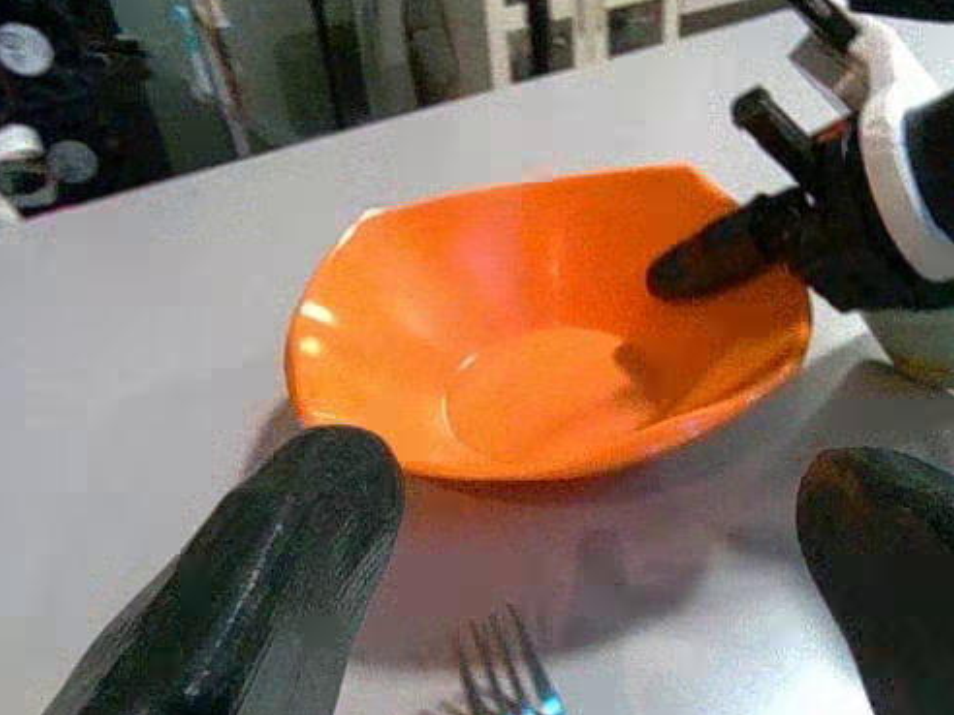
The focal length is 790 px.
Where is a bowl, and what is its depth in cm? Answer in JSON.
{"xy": [479, 326], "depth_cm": 35.9}
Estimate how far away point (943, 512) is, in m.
0.075
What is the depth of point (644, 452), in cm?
23.8
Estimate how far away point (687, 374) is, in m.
0.320
